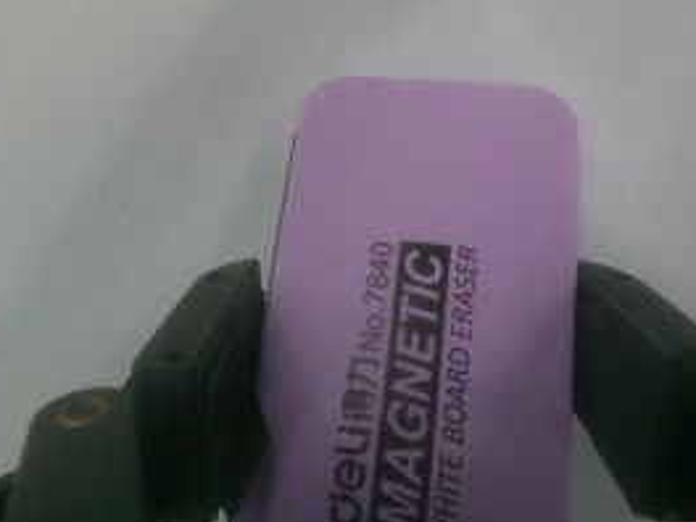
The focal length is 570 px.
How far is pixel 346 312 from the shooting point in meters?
0.08

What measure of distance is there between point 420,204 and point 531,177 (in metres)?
0.02

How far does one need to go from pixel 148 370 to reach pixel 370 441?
3.1 centimetres

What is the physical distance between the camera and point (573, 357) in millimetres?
84

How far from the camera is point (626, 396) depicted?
7.2 cm

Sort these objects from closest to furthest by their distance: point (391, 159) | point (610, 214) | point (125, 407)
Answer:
point (125, 407)
point (391, 159)
point (610, 214)

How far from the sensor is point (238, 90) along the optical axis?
5.66 inches

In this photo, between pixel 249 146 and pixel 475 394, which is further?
pixel 249 146

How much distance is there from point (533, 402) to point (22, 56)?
0.505ft

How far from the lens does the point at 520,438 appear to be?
78 millimetres

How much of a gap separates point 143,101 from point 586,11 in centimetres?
11.3

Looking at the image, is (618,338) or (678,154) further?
(678,154)

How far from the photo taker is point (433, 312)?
0.268 feet

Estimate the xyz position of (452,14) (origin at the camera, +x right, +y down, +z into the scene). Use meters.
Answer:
(0.026, -0.062, 0.143)

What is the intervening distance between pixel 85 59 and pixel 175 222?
0.05 m

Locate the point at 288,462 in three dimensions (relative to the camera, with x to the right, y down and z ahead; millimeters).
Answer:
(-8, 28, 79)

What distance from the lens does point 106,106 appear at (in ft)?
0.48

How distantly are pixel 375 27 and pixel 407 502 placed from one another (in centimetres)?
11.4

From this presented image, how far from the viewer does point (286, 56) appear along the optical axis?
145 mm

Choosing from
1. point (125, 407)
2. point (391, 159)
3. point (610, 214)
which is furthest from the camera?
point (610, 214)

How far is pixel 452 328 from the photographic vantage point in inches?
3.20

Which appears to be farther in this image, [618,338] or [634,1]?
[634,1]

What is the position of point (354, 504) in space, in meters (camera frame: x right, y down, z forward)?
(0.001, 0.033, 0.076)
